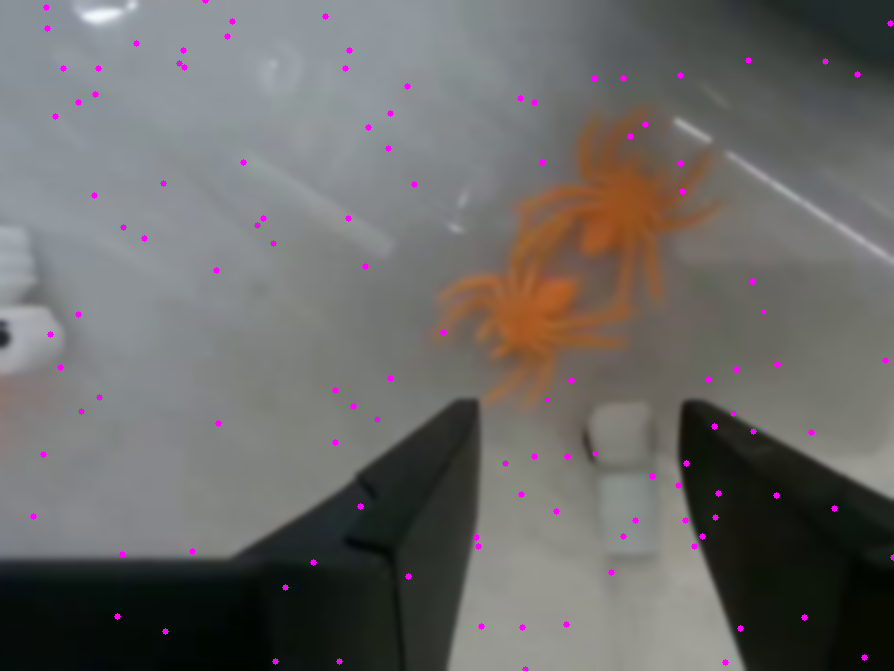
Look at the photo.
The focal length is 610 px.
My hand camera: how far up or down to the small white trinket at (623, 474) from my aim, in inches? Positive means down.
+0.4

